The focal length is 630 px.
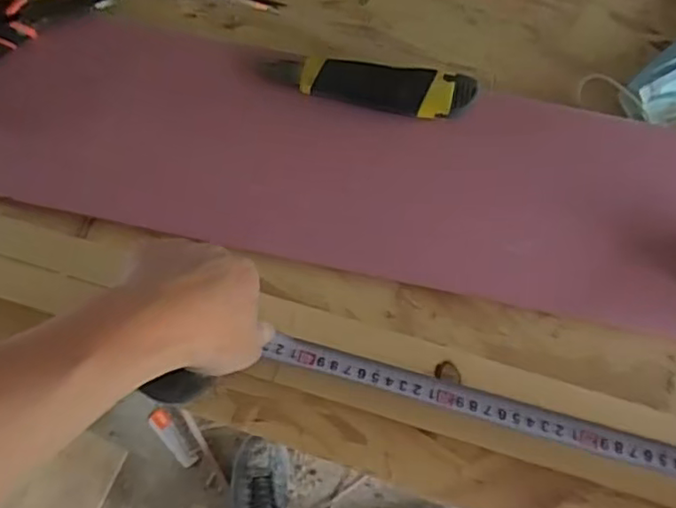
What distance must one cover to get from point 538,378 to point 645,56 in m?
0.299

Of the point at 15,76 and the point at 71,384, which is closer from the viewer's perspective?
the point at 71,384

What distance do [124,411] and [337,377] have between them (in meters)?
0.905

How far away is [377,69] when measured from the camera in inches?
19.89

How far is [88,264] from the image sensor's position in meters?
0.468

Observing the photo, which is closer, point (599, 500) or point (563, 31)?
point (599, 500)

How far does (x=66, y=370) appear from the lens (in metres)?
0.272

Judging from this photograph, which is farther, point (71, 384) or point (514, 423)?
point (514, 423)

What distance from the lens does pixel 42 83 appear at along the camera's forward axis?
0.518 m

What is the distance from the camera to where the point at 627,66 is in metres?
0.533

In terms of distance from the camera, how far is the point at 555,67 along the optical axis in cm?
54.0

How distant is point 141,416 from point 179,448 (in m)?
0.098

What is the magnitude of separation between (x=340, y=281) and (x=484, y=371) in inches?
4.97

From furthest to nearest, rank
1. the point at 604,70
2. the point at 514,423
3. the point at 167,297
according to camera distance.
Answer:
1. the point at 604,70
2. the point at 514,423
3. the point at 167,297

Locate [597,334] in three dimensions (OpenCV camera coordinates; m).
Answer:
(0.194, 0.060, 0.469)

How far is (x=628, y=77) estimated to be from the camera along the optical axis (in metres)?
0.526

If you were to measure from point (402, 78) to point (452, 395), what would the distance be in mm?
249

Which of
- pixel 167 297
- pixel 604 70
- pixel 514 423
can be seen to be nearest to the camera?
pixel 167 297

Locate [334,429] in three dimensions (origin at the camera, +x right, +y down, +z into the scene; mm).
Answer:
(-3, 127, 453)

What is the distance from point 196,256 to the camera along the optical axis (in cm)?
37.0

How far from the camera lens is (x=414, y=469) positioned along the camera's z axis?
45.0cm

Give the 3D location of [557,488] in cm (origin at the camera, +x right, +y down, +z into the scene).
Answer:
(15.6, 16.6, 44.5)

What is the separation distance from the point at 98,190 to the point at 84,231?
7.6 cm
